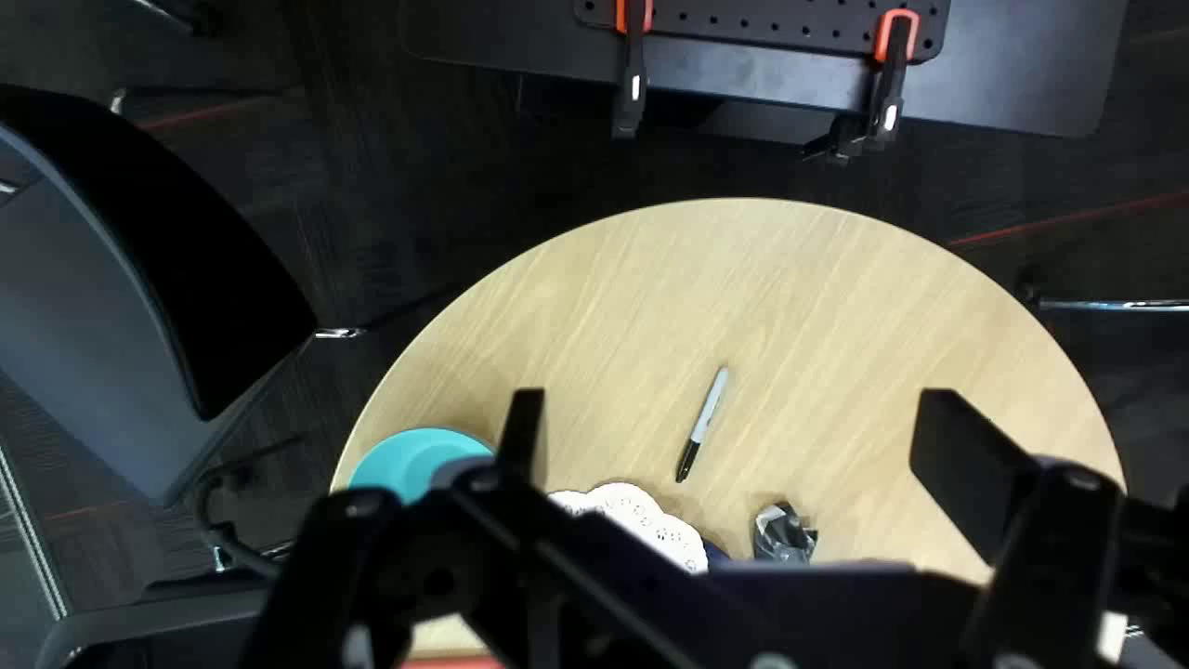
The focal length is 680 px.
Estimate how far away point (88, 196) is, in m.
0.591
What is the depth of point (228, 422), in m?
0.948
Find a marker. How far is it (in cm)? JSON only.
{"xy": [720, 377], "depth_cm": 71.5}
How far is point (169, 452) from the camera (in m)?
0.953
